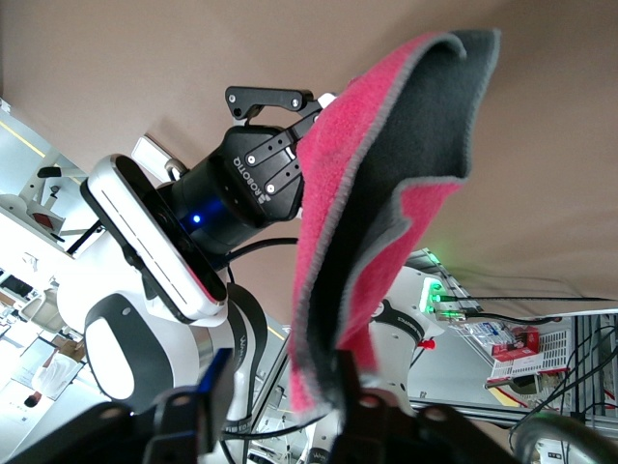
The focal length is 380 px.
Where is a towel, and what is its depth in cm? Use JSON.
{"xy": [384, 154], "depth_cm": 16.9}
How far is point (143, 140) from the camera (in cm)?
87.9
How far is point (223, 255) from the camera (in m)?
0.304
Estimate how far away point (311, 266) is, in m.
0.141
